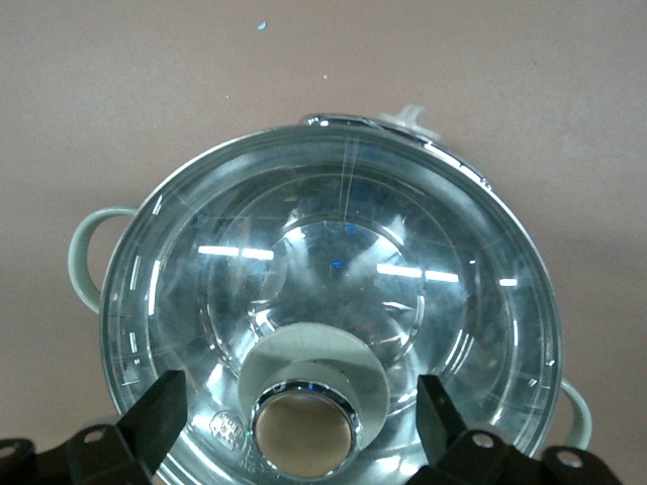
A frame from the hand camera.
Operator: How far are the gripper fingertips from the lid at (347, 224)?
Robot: 5.2 inches
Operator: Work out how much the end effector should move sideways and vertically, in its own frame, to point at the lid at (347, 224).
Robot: right: 0.9 inches / up: 2.7 inches
